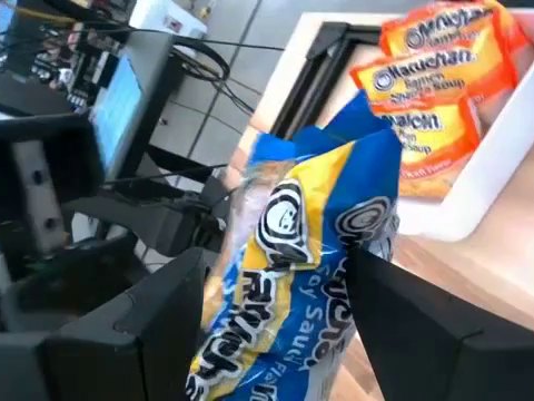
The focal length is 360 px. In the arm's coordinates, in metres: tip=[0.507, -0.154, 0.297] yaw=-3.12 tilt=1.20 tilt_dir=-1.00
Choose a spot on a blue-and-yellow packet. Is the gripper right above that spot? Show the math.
Blue-and-yellow packet: at (306, 262)
Going straight down, the gripper lands at: (280, 263)
Gap right in the picture ≈ 0.014 m
Gap up in the picture ≈ -0.004 m
Picture right, in the arm's axes = (cos(yaw), sin(yaw)) = (cos(-3.12), sin(-3.12)) = (-1.000, -0.022)
Picture up, in the arm's axes = (-sin(yaw), cos(yaw)) = (0.022, -1.000)
Move = gap right * picture right + gap up * picture up = 0.014 * (-1.000, -0.022) + (-0.004) * (0.022, -1.000) = (-0.014, 0.004) m
New position = tip + move = (0.507, -0.154) + (-0.014, 0.004) = (0.493, -0.150) m
Length of the move = sqrt((-0.014)^2 + 0.004^2) = 0.015 m
Lined up (within 0.02 m)? 0.015 < 0.02, so yes
